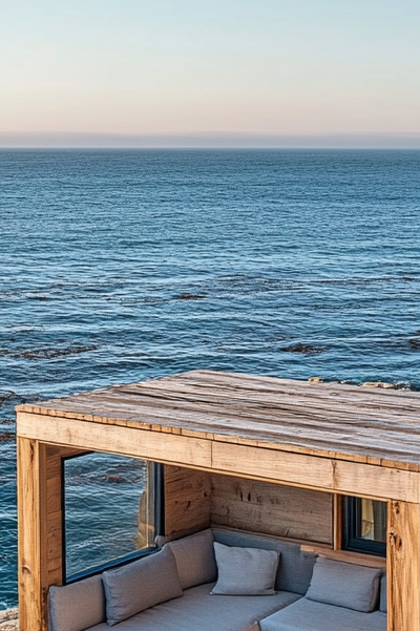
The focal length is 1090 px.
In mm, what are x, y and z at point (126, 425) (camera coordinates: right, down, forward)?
(-642, 846, 8345)

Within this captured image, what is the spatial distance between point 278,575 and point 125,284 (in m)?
41.5

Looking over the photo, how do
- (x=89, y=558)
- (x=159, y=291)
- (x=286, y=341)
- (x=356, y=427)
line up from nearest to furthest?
(x=356, y=427), (x=89, y=558), (x=286, y=341), (x=159, y=291)

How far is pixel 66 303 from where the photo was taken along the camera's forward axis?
45.9 m

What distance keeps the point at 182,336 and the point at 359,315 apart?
8.34m

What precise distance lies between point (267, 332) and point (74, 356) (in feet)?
25.1

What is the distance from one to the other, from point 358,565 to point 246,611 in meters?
1.13

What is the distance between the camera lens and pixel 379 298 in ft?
156

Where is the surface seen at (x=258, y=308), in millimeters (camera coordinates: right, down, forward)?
(1962, -260, 44465)

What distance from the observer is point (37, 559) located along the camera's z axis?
9053 mm

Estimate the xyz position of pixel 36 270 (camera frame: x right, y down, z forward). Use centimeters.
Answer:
(-894, -228, 5656)

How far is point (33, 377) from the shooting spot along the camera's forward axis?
32.0 meters

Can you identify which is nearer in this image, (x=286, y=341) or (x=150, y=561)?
(x=150, y=561)

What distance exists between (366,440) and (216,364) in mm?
25844

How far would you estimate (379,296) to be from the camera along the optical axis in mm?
48038

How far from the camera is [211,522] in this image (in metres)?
11.0

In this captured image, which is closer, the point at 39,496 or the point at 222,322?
the point at 39,496

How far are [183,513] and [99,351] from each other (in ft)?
81.5

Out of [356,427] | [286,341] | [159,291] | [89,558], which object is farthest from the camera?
[159,291]

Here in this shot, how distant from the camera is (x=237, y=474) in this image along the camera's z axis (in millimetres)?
7905

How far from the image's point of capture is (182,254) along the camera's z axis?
211 ft

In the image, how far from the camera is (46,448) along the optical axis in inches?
354
